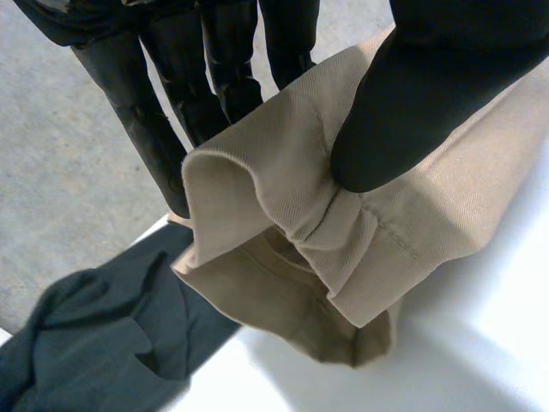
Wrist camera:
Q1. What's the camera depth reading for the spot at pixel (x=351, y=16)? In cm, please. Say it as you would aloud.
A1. seventy-three centimetres

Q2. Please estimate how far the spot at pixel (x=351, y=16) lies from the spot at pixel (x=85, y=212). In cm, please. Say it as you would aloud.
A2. sixty-eight centimetres

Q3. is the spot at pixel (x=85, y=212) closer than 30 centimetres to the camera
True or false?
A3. false

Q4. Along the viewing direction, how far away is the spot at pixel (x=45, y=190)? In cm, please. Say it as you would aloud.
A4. fifty-eight centimetres

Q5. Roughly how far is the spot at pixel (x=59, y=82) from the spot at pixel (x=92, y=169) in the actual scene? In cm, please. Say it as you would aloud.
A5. fifteen centimetres

